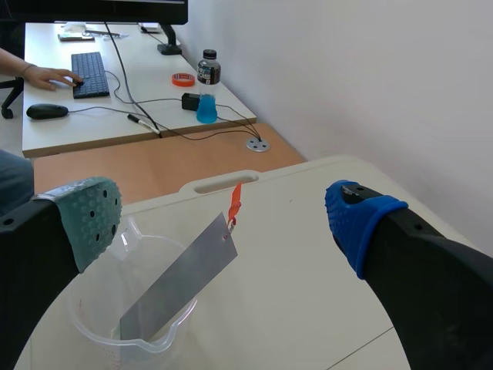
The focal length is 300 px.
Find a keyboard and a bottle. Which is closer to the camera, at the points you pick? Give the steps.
Keyboard: pixel (91, 74), depth ≈ 111.5 cm
Bottle: pixel (206, 96), depth ≈ 95.6 cm
Compare the depths: 95.6 < 111.5
Closer to the camera: bottle
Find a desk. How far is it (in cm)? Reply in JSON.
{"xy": [115, 116], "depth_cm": 94.7}
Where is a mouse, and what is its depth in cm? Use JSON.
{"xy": [45, 112], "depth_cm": 87.6}
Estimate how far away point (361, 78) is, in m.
0.682
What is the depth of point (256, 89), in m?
1.063
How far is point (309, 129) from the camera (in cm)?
87.7
